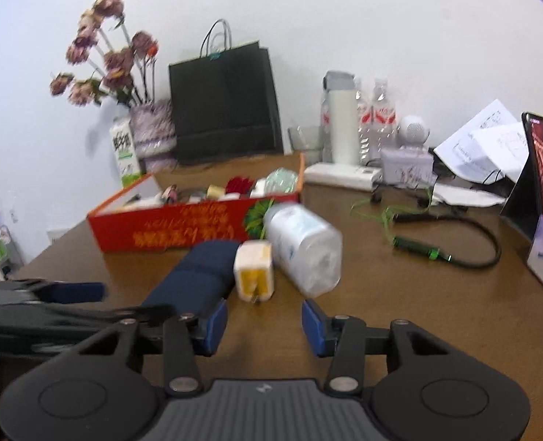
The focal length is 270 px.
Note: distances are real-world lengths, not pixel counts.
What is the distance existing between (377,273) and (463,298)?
3.78 inches

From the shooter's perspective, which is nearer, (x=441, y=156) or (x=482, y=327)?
(x=482, y=327)

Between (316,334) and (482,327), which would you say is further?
(482,327)

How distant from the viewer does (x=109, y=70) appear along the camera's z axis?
48.5 centimetres

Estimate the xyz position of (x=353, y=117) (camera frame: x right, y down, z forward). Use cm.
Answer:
(17.1, -21.8, 52.4)

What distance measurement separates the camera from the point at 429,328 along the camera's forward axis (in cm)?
18.6

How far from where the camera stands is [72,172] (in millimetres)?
883

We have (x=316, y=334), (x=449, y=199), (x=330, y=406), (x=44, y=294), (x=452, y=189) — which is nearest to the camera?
(x=330, y=406)

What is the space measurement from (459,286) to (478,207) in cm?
23.6

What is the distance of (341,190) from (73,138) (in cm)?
98.7

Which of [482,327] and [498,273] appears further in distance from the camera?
[498,273]

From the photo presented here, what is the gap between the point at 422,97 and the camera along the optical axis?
0.581 m

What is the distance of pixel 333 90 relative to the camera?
0.504m

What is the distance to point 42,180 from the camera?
93.2 cm

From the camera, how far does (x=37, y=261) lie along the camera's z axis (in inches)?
15.73

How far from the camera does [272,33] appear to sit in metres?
0.589

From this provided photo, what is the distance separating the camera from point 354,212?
403mm

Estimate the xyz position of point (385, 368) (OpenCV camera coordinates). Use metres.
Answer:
(0.080, 0.102, 0.157)

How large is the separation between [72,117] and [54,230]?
0.620 meters

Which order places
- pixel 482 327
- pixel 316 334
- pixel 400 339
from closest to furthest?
pixel 400 339
pixel 316 334
pixel 482 327

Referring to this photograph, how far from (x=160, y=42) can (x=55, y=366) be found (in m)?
0.859

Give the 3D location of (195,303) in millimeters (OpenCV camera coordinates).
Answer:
(-65, 70, 219)

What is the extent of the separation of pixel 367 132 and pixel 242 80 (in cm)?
32.2
